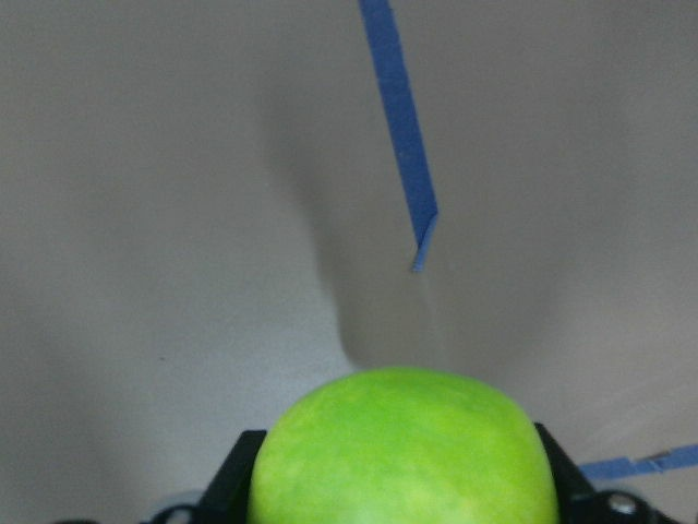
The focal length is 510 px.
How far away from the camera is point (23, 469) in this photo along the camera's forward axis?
9.04 inches

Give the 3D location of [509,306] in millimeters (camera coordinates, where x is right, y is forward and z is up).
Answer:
(57, 182, -16)

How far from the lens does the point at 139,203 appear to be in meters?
0.18

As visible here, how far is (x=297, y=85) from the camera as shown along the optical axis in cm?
16.7

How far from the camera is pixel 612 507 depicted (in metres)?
0.10

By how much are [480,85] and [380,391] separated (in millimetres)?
100

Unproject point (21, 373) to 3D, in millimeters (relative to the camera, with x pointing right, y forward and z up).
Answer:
(-140, 214, -47)

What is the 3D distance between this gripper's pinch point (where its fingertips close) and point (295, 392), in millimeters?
54

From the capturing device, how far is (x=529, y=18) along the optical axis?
0.505 ft

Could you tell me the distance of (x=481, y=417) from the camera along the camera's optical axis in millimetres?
122

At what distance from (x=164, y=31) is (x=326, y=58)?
0.05 meters

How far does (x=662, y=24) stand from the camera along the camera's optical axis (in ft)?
0.49

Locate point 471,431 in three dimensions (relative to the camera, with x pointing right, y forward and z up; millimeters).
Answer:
(28, 117, -39)

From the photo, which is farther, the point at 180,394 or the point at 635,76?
the point at 180,394

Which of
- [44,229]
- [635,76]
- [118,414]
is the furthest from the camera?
[118,414]

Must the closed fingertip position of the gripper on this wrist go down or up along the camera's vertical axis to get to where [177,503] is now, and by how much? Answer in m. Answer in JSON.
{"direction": "down", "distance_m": 0.051}

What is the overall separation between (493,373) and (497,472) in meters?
0.08

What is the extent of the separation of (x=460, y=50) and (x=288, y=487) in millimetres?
135

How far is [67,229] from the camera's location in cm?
19.1

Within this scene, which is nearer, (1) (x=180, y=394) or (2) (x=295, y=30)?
(2) (x=295, y=30)

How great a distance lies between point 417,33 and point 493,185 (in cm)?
5.4

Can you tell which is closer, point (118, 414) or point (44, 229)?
point (44, 229)

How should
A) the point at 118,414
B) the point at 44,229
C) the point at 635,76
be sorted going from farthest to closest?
1. the point at 118,414
2. the point at 44,229
3. the point at 635,76

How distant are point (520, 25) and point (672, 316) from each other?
112mm

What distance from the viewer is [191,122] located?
17.4 cm

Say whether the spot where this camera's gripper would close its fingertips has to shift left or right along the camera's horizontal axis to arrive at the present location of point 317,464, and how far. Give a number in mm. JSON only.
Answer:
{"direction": "left", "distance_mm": 20}

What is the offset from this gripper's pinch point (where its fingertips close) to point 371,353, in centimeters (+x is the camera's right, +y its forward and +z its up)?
(-0.4, 3.3, 2.3)
